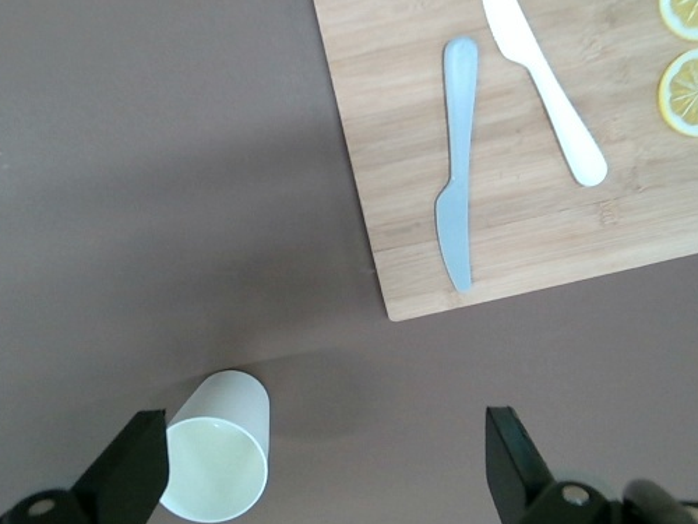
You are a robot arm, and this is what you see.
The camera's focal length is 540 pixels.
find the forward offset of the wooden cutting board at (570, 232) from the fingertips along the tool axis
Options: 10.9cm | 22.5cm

22.5cm

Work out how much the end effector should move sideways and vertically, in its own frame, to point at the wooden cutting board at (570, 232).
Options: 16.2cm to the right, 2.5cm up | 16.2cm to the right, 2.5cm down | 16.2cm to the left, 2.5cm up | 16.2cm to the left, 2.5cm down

16.2cm to the right, 2.5cm up

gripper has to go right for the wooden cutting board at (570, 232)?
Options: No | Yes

Yes

